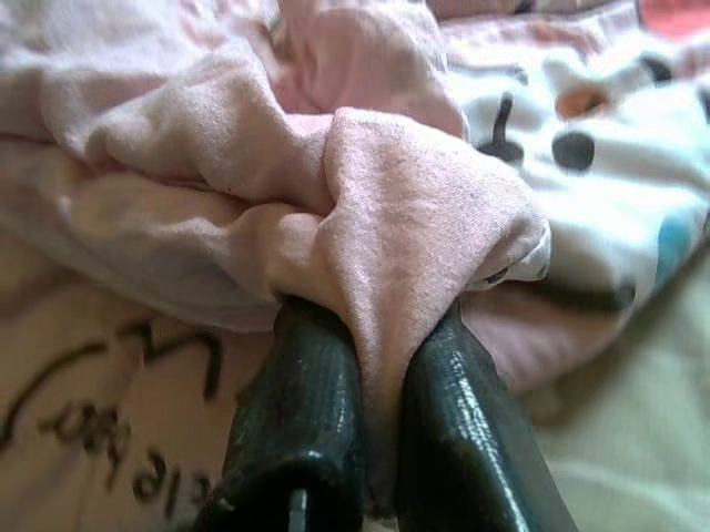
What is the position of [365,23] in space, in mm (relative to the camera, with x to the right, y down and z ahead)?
(4, -64, 118)

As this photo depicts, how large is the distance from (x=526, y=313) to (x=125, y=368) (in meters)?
0.12

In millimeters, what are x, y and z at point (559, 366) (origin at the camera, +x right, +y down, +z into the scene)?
(64, 32, 136)

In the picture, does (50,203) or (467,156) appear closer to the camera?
(467,156)

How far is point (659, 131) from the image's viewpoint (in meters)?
0.15

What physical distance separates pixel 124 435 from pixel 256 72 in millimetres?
101

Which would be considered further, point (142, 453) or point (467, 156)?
point (142, 453)

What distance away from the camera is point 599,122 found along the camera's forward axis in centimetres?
15.5

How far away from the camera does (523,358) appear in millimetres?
131

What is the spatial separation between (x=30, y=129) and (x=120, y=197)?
3.7 centimetres

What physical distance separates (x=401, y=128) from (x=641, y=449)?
0.405 ft

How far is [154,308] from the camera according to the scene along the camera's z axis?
0.421 feet

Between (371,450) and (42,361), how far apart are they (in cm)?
11.5

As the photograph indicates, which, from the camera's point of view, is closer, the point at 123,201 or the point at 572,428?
the point at 123,201

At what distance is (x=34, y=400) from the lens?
0.13m

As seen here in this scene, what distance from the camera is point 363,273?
6.8 centimetres

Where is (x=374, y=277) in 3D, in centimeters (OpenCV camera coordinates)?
(0.3, 0.2, 6.8)

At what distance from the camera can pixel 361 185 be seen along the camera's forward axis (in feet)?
0.26

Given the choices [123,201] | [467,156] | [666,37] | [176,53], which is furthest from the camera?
[666,37]

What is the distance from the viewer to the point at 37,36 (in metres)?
0.12

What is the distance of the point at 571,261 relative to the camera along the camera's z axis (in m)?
0.13

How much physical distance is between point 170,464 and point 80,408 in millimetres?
32

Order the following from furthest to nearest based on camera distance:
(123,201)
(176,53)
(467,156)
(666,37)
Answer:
(666,37) → (176,53) → (123,201) → (467,156)
